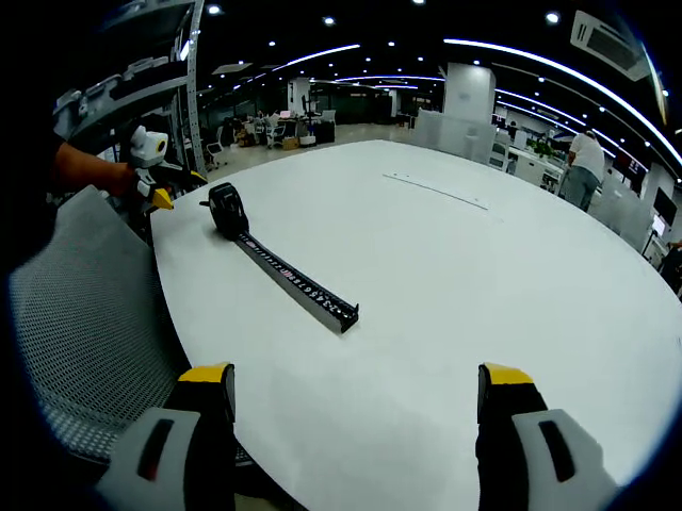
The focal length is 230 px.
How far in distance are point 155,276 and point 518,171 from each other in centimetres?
386.2

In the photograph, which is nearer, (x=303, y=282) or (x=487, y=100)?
(x=303, y=282)

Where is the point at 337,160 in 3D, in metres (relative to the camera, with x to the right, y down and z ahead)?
(-0.042, -0.364, 0.749)

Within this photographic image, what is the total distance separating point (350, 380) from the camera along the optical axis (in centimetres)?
17.6

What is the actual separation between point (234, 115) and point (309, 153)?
5.842m

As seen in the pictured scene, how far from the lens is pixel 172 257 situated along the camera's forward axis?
1.015 feet

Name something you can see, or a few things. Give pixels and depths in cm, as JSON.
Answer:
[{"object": "case", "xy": [226, 208], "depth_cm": 32.1}]

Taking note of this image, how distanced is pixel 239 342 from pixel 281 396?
7.5 cm

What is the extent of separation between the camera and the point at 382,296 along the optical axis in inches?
10.00

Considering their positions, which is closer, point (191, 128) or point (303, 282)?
point (303, 282)

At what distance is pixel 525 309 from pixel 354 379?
0.239 m

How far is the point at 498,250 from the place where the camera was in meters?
0.329

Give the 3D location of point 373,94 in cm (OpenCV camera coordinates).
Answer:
(70.9, -490.1, 524.3)

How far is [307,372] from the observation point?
0.182 meters

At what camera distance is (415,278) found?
0.278 meters

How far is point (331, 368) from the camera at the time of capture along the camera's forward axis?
185 millimetres

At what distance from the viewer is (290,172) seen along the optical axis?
2.068ft

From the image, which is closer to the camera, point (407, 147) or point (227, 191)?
point (227, 191)
